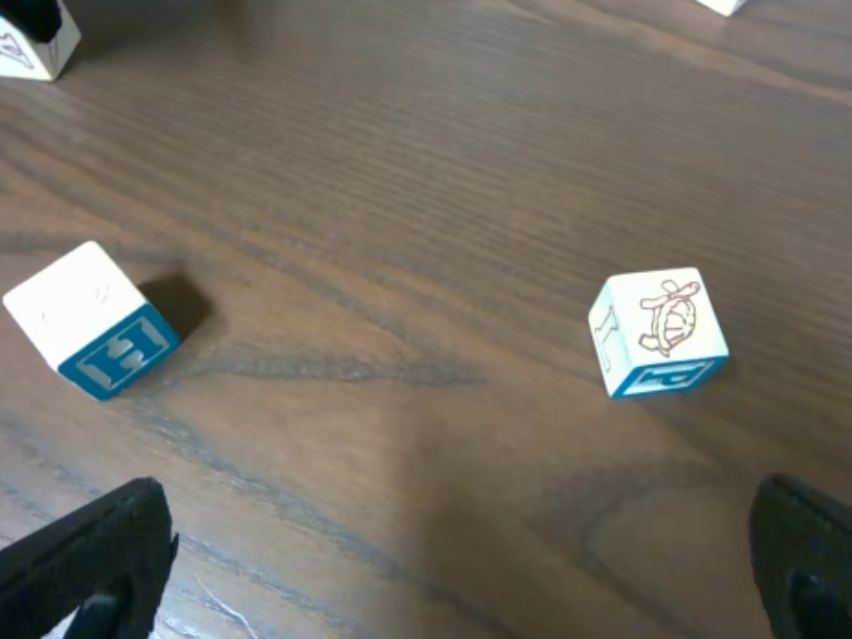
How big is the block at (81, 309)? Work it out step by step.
Physical size: about 4.1 cm
Edge pixels: (47, 266), (134, 378)
Apparent size = sqrt((134 - 47)^2 + (378 - 266)^2) = 142 px
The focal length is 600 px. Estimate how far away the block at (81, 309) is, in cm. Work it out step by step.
Distance from the camera = focal length * physical size / apparent size = 600 * 4.1 / 142 = 17.3 cm
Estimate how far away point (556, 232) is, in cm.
22.4
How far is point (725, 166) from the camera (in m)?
0.243
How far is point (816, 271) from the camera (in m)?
0.221
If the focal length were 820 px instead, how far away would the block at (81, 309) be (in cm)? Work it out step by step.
Distance from the camera = focal length * physical size / apparent size = 820 * 4.1 / 142 = 23.7 cm
